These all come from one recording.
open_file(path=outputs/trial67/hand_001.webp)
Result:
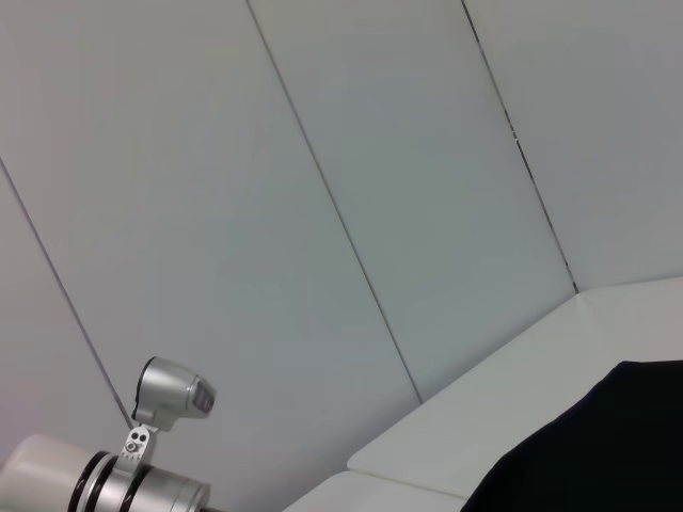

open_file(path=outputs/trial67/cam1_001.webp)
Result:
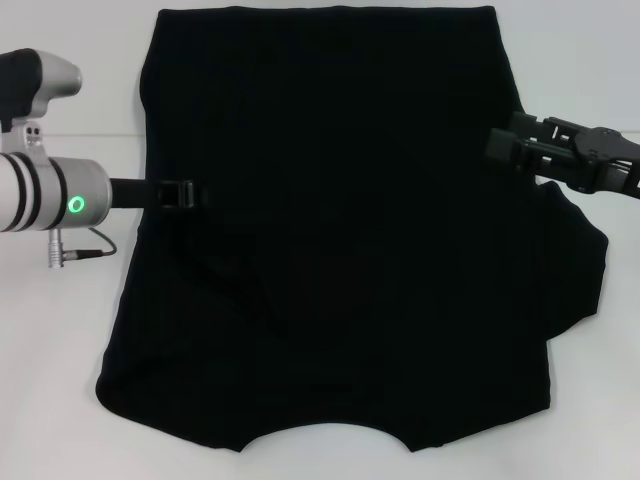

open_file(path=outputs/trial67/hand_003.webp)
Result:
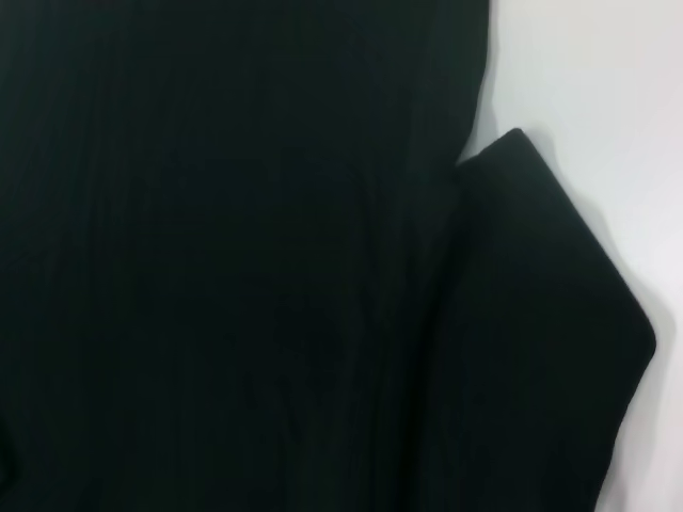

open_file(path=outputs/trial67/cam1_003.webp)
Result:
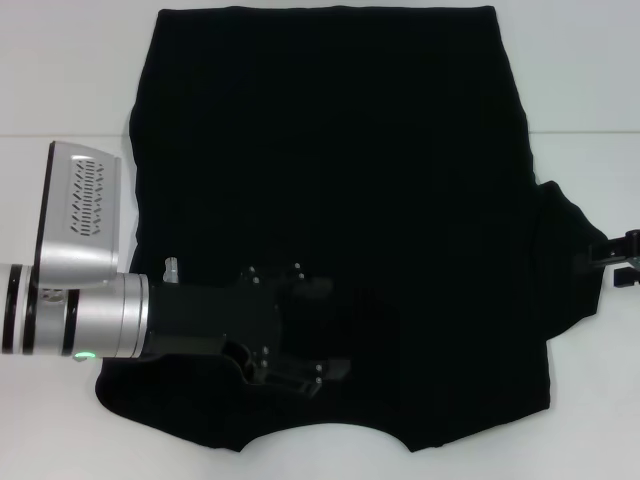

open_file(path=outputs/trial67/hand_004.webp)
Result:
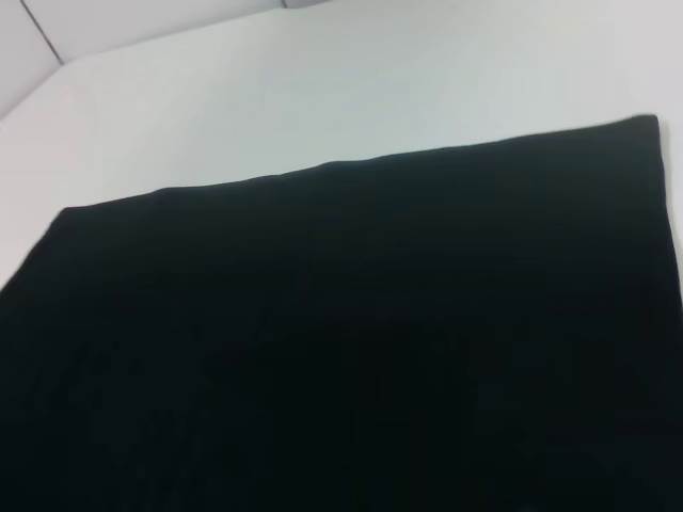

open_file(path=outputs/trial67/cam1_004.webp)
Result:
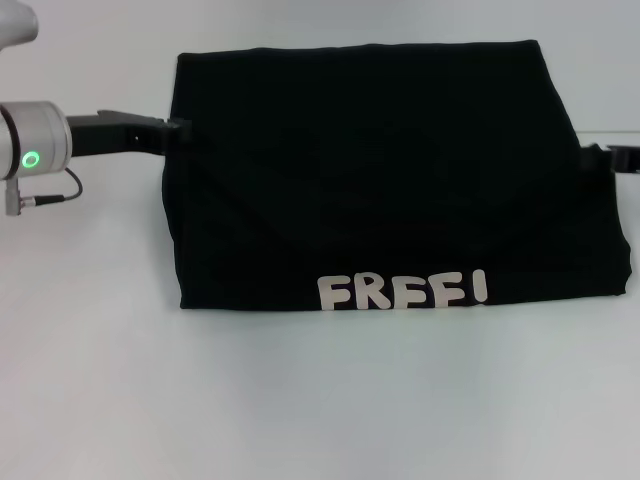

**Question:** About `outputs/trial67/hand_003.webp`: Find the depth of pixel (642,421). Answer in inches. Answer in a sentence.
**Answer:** The depth of pixel (642,421) is 8.5 inches.

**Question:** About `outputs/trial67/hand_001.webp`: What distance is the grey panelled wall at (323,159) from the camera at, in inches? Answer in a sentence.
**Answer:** Measured from the camera, the grey panelled wall at (323,159) is 38.0 inches away.

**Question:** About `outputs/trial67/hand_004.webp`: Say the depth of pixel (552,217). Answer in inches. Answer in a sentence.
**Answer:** The distance between the lens and pixel (552,217) is 16.2 inches.

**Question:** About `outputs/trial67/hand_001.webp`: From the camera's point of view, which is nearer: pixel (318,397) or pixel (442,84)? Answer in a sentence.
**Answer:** Of pixel (318,397) and pixel (442,84), the lower depth value goes to pixel (318,397).

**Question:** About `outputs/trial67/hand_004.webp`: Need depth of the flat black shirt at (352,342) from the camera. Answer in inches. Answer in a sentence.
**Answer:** The camera sees the flat black shirt at (352,342) at a depth of 15.2 inches.

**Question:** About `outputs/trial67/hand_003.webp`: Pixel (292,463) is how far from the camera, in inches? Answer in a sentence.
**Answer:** As far as I can tell, pixel (292,463) is 10.8 inches from the camera.

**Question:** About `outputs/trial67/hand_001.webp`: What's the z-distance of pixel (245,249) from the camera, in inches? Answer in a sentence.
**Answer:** In camera coordinates, pixel (245,249) has a depth of 35.4 inches.

